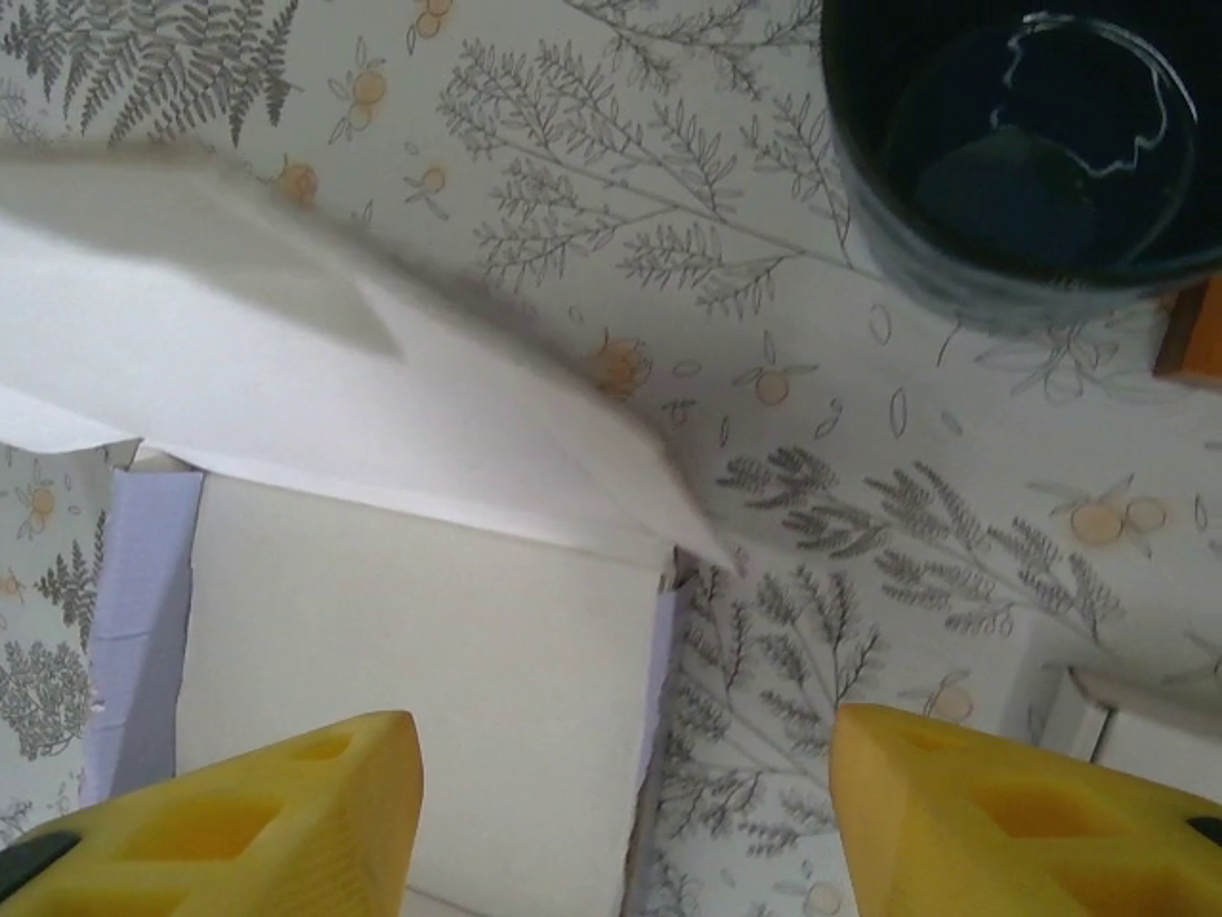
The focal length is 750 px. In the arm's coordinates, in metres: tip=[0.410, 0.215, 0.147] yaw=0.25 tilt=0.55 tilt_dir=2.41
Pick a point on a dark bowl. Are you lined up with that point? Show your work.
Dark bowl: pixel (1028, 148)
Where the gripper would land: (764, 581)
Error right in the image ≈ 0.070 m
Error up in the image ≈ 0.113 m
Image right, in the arm's axes = (cos(yaw), sin(yaw)) = (cos(0.25), sin(0.25)) = (0.969, 0.247)
Image up, in the arm's axes = (-sin(yaw), cos(yaw)) = (-0.247, 0.969)
Move = error right × image right + error up × image up = 0.070 × (0.969, 0.247) + 0.113 × (-0.247, 0.969) = (0.040, 0.127) m
Target = tip + move = (0.410, 0.215) + (0.040, 0.127) = (0.450, 0.342) m
Distance to move = √(0.040² + 0.127²) = 0.133 m
Lined up (within 0.02 m)? 0.133 ≥ 0.02, so no
